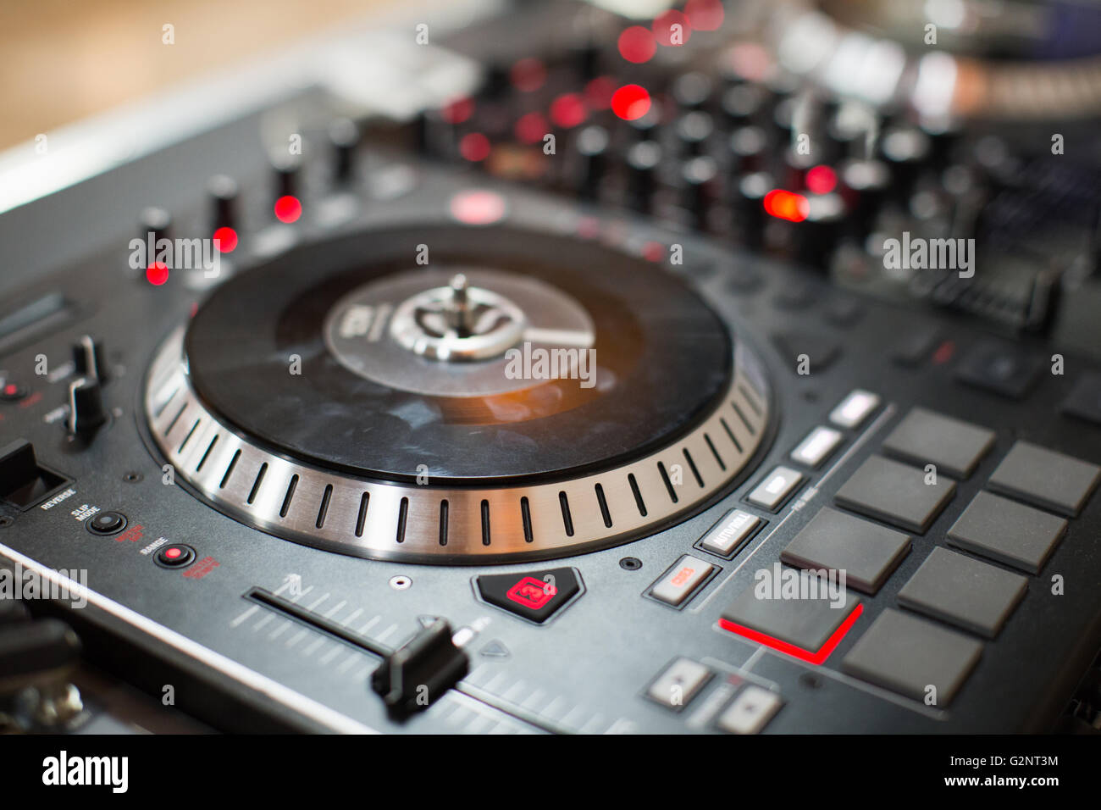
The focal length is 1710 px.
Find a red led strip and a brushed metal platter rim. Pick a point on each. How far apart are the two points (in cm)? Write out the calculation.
Red led strip: pixel (792, 647), depth: about 48.8 cm
Brushed metal platter rim: pixel (465, 508), depth: about 51.7 cm
Gap across the image: about 10.2 cm
Depth gap = 51.7 - 48.8 = 2.9 cm
Total distance = sqrt(gap across the image^2 + depth gap^2) = sqrt(10.2^2 + 2.9^2) = 10.6 cm
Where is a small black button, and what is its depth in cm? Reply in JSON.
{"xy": [531, 592], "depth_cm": 50.1}
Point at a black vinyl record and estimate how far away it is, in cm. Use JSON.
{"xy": [454, 429], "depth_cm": 53.7}
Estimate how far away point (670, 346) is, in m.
0.590
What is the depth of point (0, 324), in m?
0.610
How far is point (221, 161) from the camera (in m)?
0.753
